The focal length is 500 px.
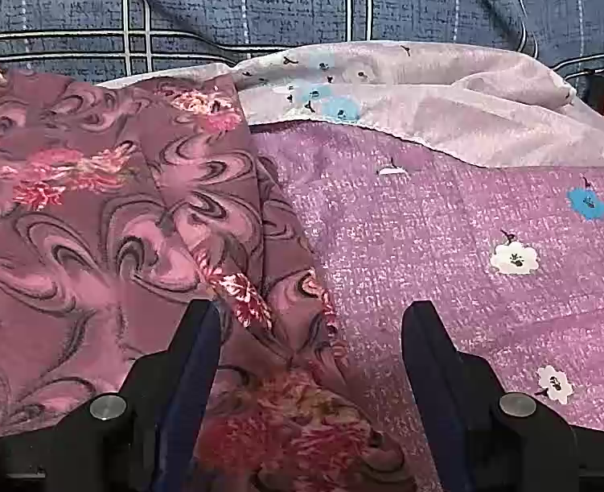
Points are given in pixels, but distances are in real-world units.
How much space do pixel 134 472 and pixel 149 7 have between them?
0.289m

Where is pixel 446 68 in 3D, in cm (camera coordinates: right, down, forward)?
(9.6, -11.5, 30.1)

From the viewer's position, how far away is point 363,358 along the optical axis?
0.192m

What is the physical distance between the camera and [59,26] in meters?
0.270

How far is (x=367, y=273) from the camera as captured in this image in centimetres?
21.8

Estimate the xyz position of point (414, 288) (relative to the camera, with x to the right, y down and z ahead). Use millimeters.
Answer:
(49, 19, 214)

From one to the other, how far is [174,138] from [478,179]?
0.155 m

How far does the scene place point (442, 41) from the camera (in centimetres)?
32.9

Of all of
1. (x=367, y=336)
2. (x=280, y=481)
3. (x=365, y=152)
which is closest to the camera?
(x=280, y=481)

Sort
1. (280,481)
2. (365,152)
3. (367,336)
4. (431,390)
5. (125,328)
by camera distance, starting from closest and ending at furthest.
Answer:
(431,390)
(280,481)
(125,328)
(367,336)
(365,152)

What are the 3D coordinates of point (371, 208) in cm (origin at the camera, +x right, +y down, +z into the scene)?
(3.3, -1.7, 23.6)

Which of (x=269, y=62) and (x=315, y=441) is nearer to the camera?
(x=315, y=441)

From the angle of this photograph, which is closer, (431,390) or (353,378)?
(431,390)

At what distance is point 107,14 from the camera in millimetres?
275

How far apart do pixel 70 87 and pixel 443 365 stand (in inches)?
9.65

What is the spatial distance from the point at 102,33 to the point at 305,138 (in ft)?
0.495

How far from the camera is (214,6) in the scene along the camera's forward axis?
0.927 feet

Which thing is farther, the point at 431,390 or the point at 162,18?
the point at 162,18

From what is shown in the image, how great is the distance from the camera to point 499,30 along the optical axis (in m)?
0.336

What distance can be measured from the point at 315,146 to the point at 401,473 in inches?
7.64

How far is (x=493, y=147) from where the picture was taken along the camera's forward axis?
0.887 ft

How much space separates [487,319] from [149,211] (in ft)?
0.477

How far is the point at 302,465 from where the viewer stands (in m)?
0.134
